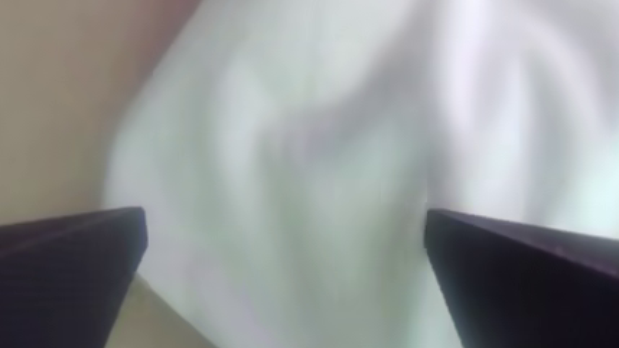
Camera distance of point (163, 347)?

Approximately 214 mm

Depth of point (18, 175) from the viewer?

Approximately 222 mm

Give me the direct distance from point (593, 9) to point (18, 175).

Approximately 254 mm

What distance separates point (439, 241) from the camera?

Approximately 106 mm

Where along the depth axis is point (593, 9), counting from the camera?

Approximately 112 mm

How far into the scene is point (469, 117), counting from the camera?

Approximately 114 mm

In three-dimensional space, how far apart are point (439, 241) and point (478, 109)?

Approximately 34 mm

Is the gap between the camera and point (478, 109) smaller than 80 mm? Yes or no?

No

